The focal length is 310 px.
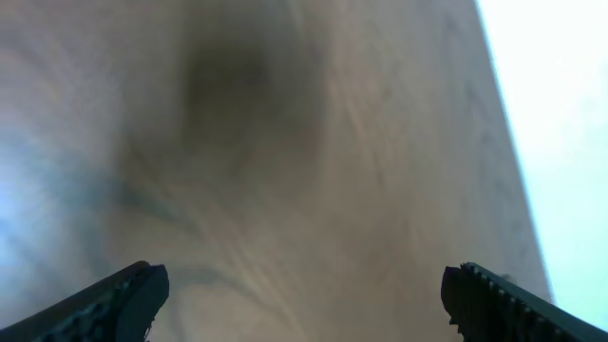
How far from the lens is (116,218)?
206 millimetres

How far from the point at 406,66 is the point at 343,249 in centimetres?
23.7

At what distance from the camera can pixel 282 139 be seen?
28.1 centimetres

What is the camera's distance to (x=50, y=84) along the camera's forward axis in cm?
18.1

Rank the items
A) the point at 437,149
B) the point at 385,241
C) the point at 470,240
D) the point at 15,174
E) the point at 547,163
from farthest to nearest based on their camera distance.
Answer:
the point at 547,163
the point at 470,240
the point at 437,149
the point at 385,241
the point at 15,174

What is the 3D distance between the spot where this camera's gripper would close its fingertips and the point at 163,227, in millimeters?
165

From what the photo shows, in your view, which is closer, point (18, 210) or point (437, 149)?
point (18, 210)

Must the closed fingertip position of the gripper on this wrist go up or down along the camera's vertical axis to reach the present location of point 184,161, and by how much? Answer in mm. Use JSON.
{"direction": "up", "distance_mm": 42}

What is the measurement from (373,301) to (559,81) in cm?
44.9

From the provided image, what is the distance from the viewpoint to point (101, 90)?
0.20 m

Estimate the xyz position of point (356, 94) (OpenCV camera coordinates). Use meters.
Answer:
(0.055, -0.084, 0.335)

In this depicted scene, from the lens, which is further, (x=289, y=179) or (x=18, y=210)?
(x=289, y=179)

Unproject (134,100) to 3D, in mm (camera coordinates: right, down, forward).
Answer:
(-117, -48, 208)

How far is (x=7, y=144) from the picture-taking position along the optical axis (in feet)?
0.56

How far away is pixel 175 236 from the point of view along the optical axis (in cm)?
22.9

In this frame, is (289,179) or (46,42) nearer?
(46,42)

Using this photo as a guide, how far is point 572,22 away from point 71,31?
0.58m

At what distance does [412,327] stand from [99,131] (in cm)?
44.0

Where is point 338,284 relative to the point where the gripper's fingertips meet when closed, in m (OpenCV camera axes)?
(0.036, 0.089, 0.240)

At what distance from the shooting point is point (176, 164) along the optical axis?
0.23m

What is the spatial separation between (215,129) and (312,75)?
0.11 metres

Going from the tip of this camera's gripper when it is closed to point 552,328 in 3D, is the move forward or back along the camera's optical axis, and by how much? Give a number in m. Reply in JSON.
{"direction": "back", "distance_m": 0.034}

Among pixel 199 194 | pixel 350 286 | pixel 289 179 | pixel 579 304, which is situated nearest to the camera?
pixel 199 194

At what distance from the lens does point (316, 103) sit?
30.2 centimetres

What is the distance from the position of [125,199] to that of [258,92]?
0.432ft

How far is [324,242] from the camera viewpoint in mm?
319

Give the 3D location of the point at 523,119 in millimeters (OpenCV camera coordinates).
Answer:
(395, -95, 554)
